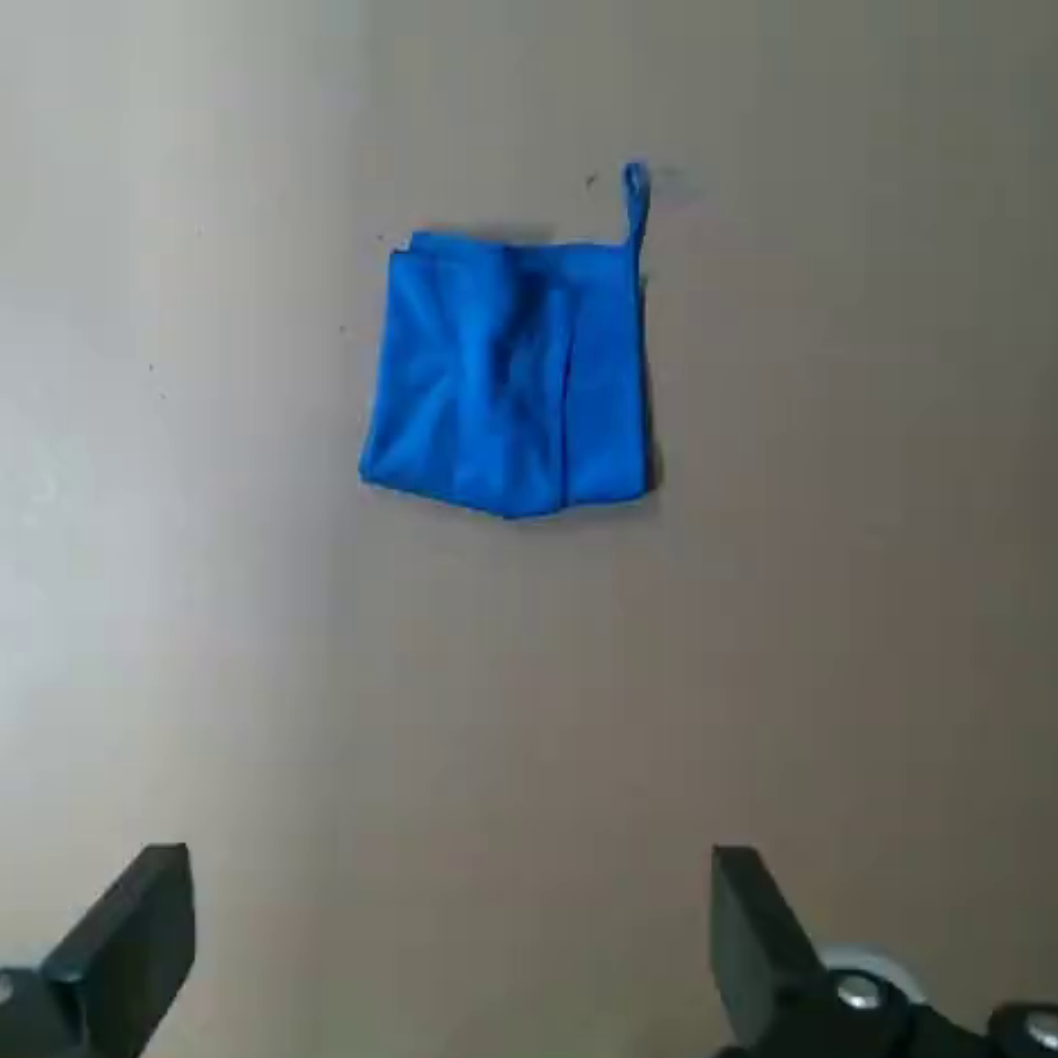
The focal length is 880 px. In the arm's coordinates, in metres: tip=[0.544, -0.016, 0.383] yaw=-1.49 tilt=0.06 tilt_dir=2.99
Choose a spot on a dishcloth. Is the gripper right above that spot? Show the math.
Dishcloth: pixel (508, 374)
Where the gripper would land: (502, 527)
Gap right in the picture ≈ 0.004 m
Gap up in the picture ≈ 0.090 m
Picture right, in the arm's axes = (cos(yaw), sin(yaw)) = (cos(-1.49), sin(-1.49)) = (0.081, -0.997)
Picture up, in the arm's axes = (-sin(yaw), cos(yaw)) = (0.997, 0.081)
Move = gap right × picture right + gap up × picture up = 0.004 × (0.081, -0.997) + 0.090 × (0.997, 0.081) = (0.090, 0.003) m
Target = tip + move = (0.544, -0.016) + (0.090, 0.003) = (0.634, -0.013) m
Length of the move = √(0.090² + 0.003²) = 0.090 m
Lined up (within 0.02 m)? 0.090 ≥ 0.02, so no
